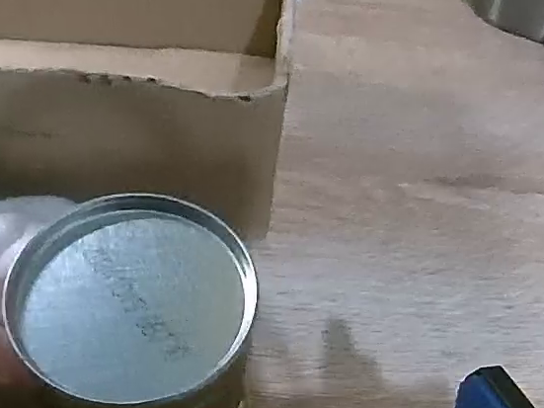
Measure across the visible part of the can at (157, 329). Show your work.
Real size ≈ 5.0 cm
Endpoints: (49, 393), (254, 272)
Size in the image = √((254 − 49)² + (393 − 272)²) = 238 px
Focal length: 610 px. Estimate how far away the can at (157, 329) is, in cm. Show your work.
Distance from the camera = focal length × real size ÷ size in the image = 610 × 5.0 ÷ 238 = 12.8 cm
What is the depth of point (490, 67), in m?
0.29
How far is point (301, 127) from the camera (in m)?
0.25
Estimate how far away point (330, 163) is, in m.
0.24
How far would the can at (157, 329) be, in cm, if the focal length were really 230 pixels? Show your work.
Distance from the camera = focal length × real size ÷ size in the image = 230 × 5.0 ÷ 238 = 4.8 cm
